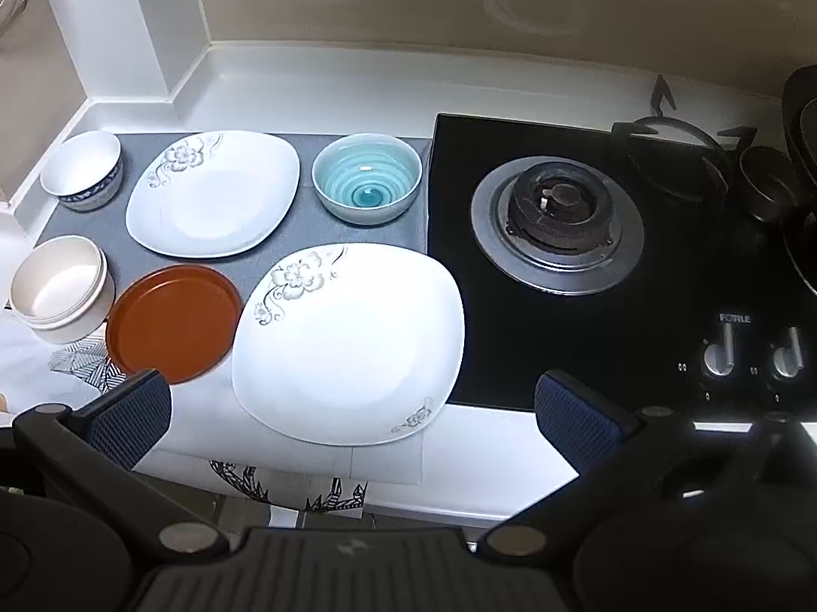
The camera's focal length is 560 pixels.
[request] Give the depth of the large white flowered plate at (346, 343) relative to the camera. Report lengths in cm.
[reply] about 53 centimeters
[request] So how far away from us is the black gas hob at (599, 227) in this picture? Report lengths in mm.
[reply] about 565 millimeters
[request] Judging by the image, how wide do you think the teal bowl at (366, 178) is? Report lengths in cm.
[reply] about 12 centimeters
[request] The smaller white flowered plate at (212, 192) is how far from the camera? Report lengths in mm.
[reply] about 662 millimeters
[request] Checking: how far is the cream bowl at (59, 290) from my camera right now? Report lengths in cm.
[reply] about 57 centimeters
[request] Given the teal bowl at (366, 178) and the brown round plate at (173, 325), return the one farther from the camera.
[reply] the teal bowl
